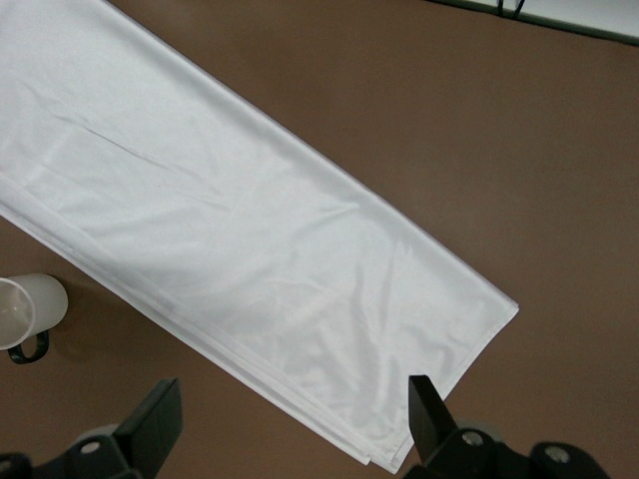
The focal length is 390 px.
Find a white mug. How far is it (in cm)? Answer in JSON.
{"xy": [34, 301], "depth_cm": 51.2}
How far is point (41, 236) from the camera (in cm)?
57.7
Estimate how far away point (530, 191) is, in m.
0.621
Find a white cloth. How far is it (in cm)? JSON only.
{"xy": [141, 169], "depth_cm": 58.4}
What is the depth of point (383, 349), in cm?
61.3
